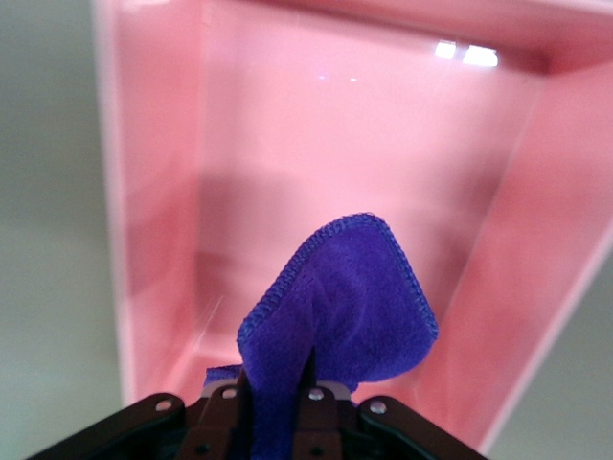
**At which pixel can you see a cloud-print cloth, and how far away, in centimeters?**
The camera can't see the cloud-print cloth from here.

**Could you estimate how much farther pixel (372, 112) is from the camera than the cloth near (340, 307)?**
The depth of pixel (372, 112) exceeds that of the cloth near (340, 307) by 10.4 cm.

